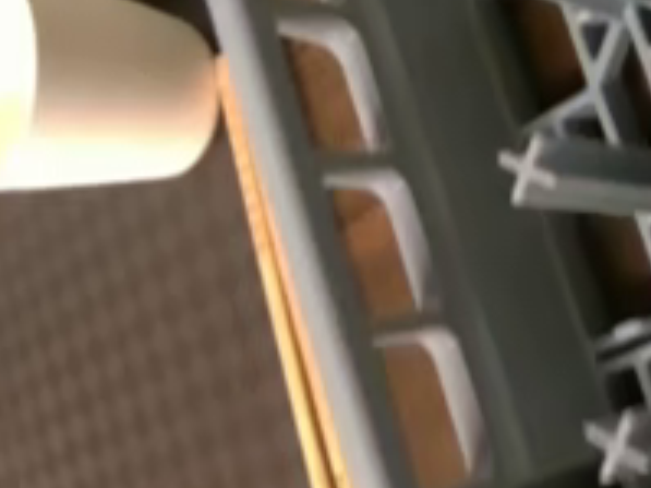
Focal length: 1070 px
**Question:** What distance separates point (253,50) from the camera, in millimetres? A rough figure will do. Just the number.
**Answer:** 242

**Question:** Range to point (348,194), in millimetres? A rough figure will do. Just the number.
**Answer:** 251

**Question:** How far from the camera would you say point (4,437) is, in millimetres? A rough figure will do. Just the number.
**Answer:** 506

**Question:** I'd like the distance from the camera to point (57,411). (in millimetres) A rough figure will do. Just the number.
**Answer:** 475

